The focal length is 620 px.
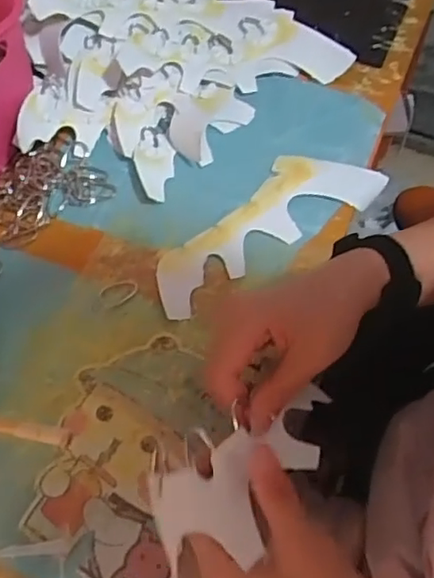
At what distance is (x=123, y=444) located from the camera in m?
0.463

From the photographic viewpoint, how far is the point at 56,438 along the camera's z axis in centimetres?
34.0

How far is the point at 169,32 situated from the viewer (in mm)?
609

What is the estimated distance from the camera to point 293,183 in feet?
1.819

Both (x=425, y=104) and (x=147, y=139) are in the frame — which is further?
(x=425, y=104)

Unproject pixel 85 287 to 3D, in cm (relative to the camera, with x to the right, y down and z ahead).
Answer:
(-11.2, -0.1, 52.3)

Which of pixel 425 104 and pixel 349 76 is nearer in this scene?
pixel 349 76

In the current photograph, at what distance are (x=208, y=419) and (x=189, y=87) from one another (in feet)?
1.061

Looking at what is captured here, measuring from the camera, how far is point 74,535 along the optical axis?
43.4 centimetres

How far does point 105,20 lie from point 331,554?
1.701 feet

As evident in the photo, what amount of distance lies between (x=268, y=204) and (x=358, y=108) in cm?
15.5

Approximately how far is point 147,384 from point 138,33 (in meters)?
0.343

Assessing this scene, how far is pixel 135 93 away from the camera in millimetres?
593

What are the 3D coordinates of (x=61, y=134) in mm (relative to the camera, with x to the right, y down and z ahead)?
(-149, -148, 586)

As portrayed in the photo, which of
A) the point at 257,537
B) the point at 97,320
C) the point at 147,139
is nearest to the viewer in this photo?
the point at 257,537

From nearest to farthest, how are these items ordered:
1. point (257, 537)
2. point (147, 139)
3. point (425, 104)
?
point (257, 537) → point (147, 139) → point (425, 104)

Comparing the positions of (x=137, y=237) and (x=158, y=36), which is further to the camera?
(x=158, y=36)

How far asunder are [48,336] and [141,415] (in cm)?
10.4

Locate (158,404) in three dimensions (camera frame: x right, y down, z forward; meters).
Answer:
(-0.045, 0.089, 0.476)

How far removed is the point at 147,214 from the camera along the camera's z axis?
21.68 inches

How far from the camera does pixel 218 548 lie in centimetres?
33.1

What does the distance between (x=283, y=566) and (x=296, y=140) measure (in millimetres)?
392

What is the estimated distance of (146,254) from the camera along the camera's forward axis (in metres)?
0.530
